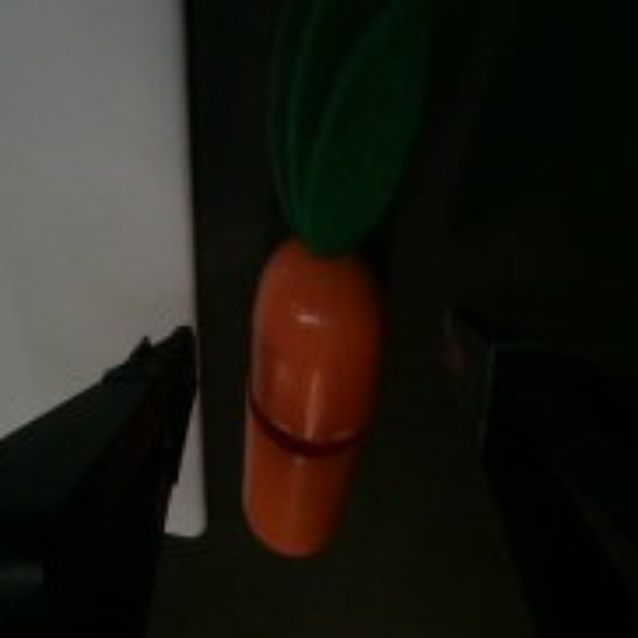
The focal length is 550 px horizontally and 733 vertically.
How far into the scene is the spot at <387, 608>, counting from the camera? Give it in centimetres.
I'd say 23.3 centimetres.
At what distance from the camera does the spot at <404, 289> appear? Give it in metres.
That's 0.164 metres.
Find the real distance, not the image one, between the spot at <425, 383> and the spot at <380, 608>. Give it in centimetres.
It comes to 9.3 centimetres.
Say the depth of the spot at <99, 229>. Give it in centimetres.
It's roughly 16.0 centimetres from the lens.
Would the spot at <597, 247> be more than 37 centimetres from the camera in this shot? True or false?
false
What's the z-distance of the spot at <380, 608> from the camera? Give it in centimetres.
It's roughly 23.4 centimetres from the lens.
